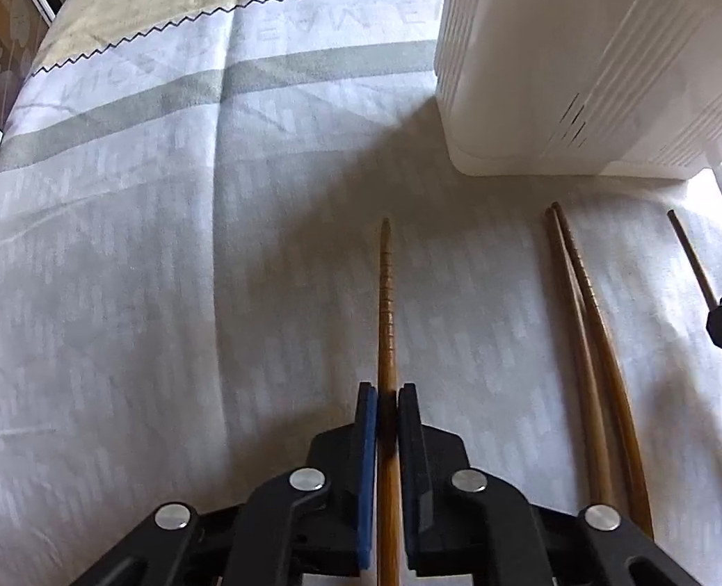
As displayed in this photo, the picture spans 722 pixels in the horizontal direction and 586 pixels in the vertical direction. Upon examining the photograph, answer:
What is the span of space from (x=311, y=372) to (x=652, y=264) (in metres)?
0.14

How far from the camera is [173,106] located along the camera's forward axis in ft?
0.56

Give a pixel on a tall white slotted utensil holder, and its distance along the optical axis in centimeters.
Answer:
(632, 11), 7.0 centimeters

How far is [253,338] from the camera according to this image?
0.14 m

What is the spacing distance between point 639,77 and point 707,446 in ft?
0.49

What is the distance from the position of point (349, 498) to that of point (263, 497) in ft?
0.05

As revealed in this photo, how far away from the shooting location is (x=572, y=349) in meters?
0.14

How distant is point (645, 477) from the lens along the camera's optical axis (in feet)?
0.41

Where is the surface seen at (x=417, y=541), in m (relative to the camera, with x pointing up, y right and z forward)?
(-0.043, 0.009, 0.065)

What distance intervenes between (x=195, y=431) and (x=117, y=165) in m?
0.12

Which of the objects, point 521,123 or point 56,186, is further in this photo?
point 56,186

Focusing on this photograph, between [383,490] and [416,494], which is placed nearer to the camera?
[416,494]

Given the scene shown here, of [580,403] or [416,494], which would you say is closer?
[416,494]

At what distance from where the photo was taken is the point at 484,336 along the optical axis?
143mm

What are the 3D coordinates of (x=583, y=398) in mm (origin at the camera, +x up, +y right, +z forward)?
(-38, 79, 135)

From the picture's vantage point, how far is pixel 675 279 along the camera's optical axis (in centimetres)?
14.7

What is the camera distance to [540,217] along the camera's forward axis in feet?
0.51

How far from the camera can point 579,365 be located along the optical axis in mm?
138
